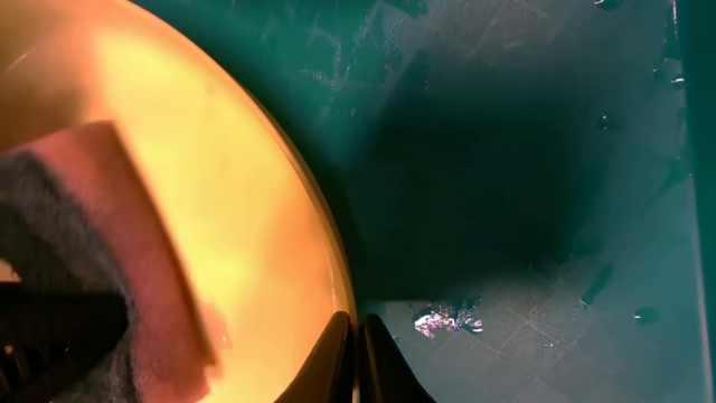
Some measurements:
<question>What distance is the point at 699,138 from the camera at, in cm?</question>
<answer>7.6</answer>
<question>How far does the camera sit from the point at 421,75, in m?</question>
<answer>0.089</answer>
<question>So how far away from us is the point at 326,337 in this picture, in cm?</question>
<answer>7.7</answer>
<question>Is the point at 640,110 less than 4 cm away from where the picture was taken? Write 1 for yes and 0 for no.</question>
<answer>0</answer>
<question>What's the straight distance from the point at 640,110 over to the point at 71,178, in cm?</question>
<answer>16.2</answer>
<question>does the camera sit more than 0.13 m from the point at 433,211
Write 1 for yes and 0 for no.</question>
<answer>0</answer>
